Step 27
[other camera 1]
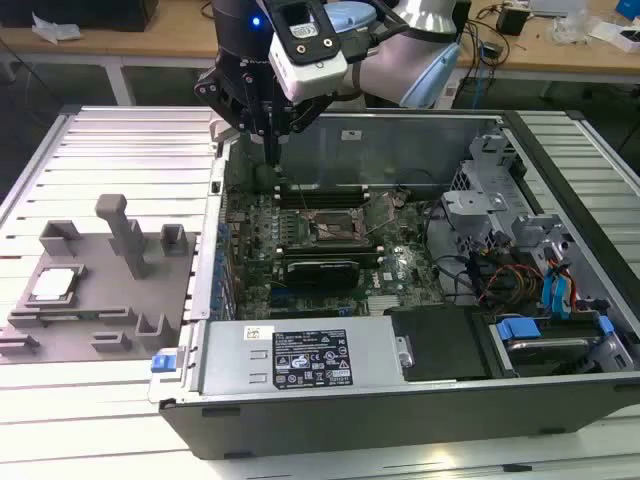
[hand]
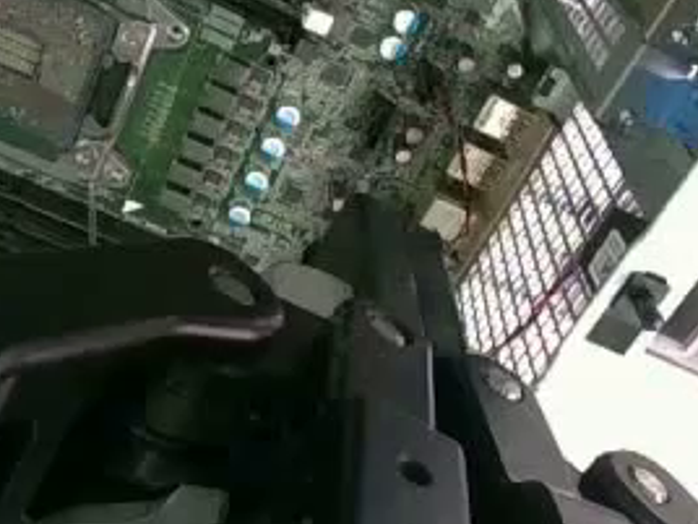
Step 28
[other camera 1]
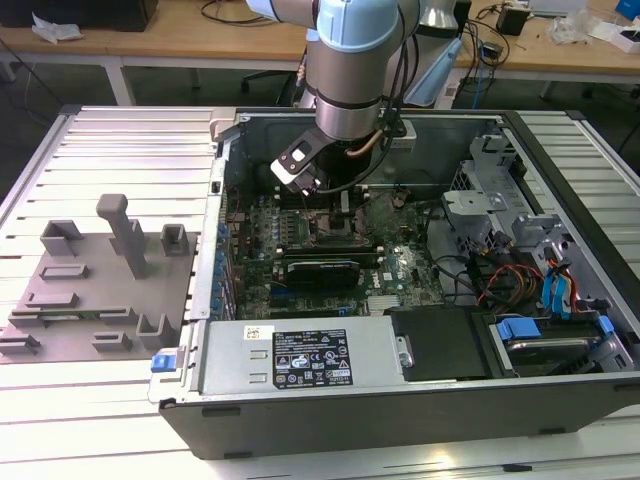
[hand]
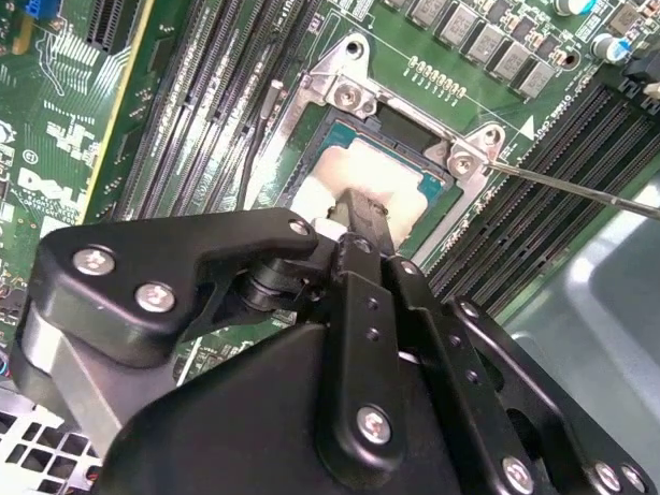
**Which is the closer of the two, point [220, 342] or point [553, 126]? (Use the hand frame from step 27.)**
point [220, 342]

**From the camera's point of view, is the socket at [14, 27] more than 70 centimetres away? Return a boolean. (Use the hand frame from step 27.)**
False

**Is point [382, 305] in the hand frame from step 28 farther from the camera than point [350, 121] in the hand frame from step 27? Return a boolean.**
False

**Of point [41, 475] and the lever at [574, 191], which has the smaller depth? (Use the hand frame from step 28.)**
lever at [574, 191]

